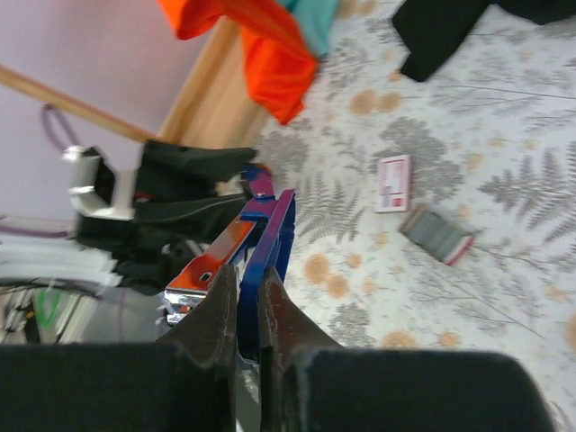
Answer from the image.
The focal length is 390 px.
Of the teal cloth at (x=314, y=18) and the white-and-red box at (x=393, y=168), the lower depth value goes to the white-and-red box.
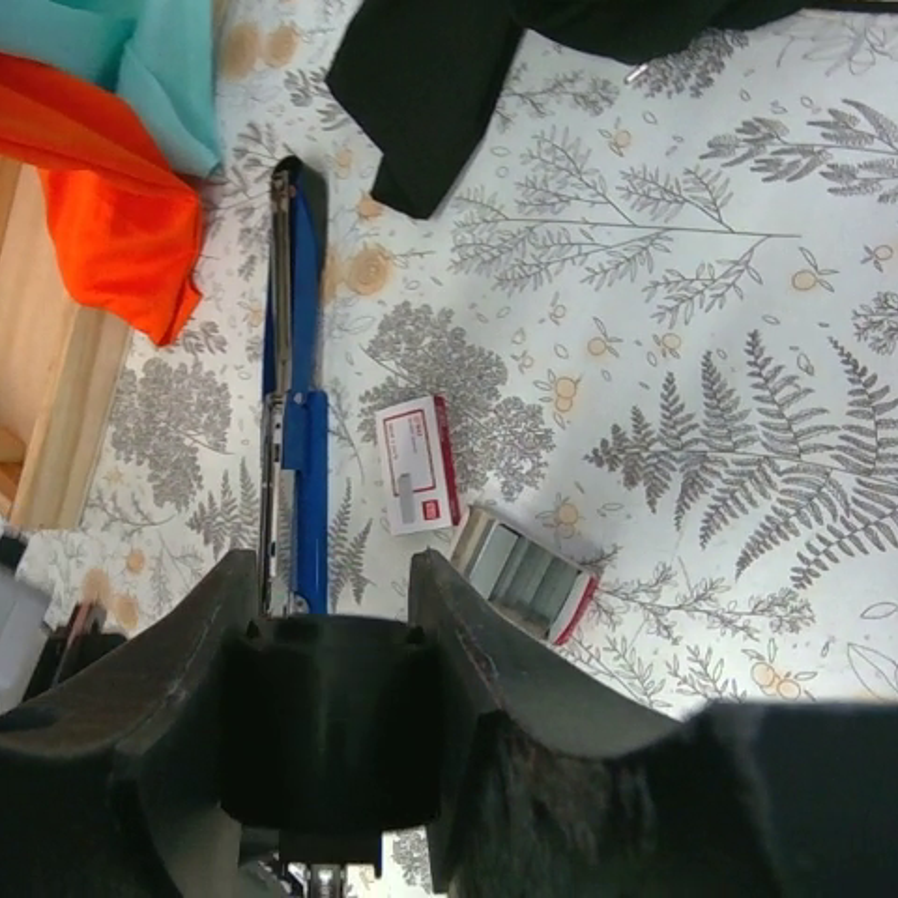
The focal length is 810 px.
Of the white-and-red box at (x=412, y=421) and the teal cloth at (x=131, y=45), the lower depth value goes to the white-and-red box.
